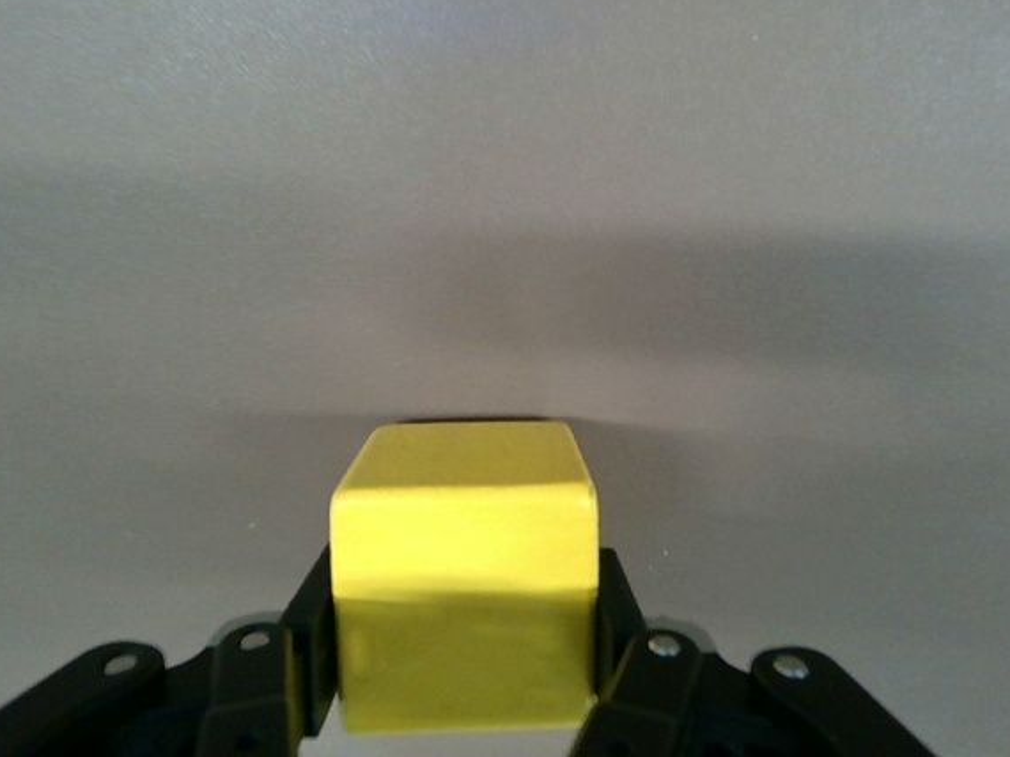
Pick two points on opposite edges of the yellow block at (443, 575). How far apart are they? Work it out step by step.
Physical size ≈ 5.0 cm
Edges: (331, 579), (597, 571)
Size in the image = √((597 - 331)² + (579 - 571)²) = 266 px
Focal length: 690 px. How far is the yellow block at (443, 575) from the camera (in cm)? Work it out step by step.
Depth = focal length × physical size / size in the image = 690 × 5.0 / 266 = 13.0 cm
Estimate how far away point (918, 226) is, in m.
0.164
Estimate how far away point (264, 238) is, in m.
0.167
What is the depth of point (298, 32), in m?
0.154
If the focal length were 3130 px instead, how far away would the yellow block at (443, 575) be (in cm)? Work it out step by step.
Depth = focal length × physical size / size in the image = 3130 × 5.0 / 266 = 58.8 cm
